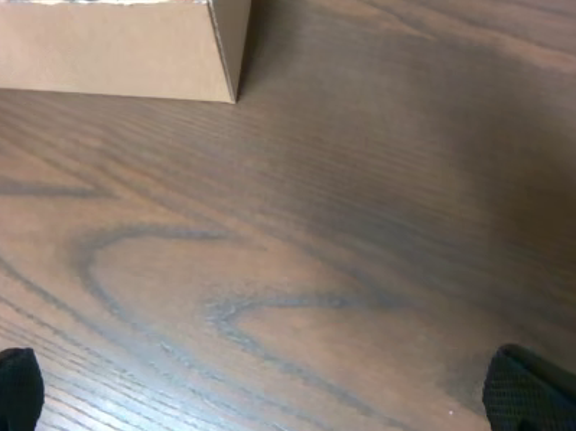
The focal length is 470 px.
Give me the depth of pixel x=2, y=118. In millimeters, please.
315 mm
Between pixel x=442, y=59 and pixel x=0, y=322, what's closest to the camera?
pixel x=0, y=322
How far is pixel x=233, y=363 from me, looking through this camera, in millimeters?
267 mm
